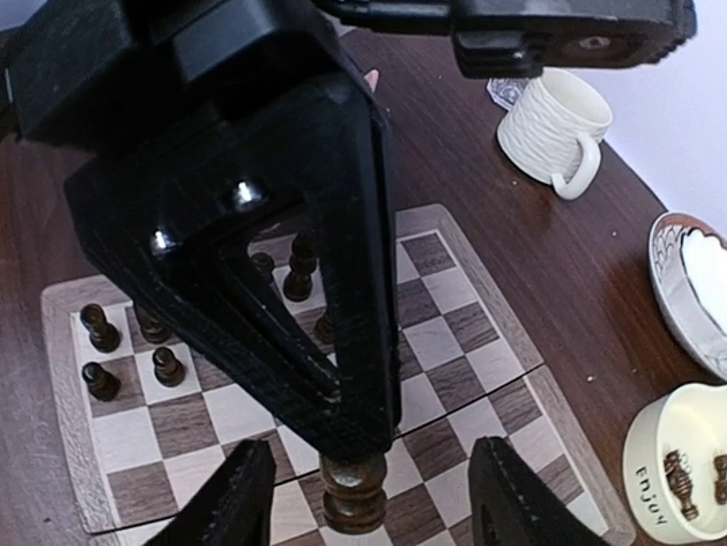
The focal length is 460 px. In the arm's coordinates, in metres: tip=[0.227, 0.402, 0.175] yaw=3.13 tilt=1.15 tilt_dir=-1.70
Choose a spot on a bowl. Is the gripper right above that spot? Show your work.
Bowl: at (714, 346)
Spot straight below the gripper: (370, 464)
Error right in the picture ≈ 0.348 m
Error up in the picture ≈ 0.101 m
Picture right, in the arm's axes = (cos(yaw), sin(yaw)) = (cos(3.13), sin(3.13)) = (-1.000, 0.012)
Picture up, in the arm's axes = (-sin(yaw), cos(yaw)) = (-0.012, -1.000)
Move = error right × picture right + error up × picture up = 0.348 × (-1.000, 0.012) + 0.101 × (-0.012, -1.000) = (-0.349, -0.097) m
New position = tip + move = (0.227, 0.402) + (-0.349, -0.097) = (-0.122, 0.305) m
Distance to move = √((-0.349)² + (-0.097)²) = 0.362 m
Lined up (within 0.02 m)? 0.362 ≥ 0.02, so no
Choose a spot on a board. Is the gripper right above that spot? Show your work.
Board: at (146, 448)
Spot straight below the gripper: (370, 464)
Error right in the picture ≈ -0.079 m
Error up in the picture ≈ 0.021 m
Picture right, in the arm's axes = (cos(yaw), sin(yaw)) = (cos(3.13), sin(3.13)) = (-1.000, 0.012)
Picture up, in the arm's axes = (-sin(yaw), cos(yaw)) = (-0.012, -1.000)
Move = error right × picture right + error up × picture up = -0.079 × (-1.000, 0.012) + 0.021 × (-0.012, -1.000) = (0.079, -0.022) m
New position = tip + move = (0.227, 0.402) + (0.079, -0.022) = (0.306, 0.380) m
Distance to move = √(0.079² + (-0.022)²) = 0.082 m
Lined up (within 0.02 m)? 0.082 ≥ 0.02, so no
